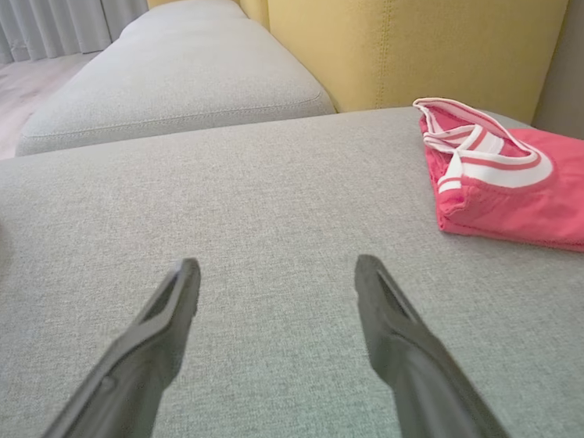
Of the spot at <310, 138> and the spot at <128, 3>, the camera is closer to the spot at <310, 138>.
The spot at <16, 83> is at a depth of 100.5 in.
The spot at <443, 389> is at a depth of 2.6 in.
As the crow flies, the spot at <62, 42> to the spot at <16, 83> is 38.4 in.
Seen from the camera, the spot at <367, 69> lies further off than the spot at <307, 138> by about 9.0 in.
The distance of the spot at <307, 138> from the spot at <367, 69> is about 11.6 in.
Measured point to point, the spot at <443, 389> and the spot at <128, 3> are 156.9 in apart.
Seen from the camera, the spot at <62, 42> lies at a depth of 130.1 in.
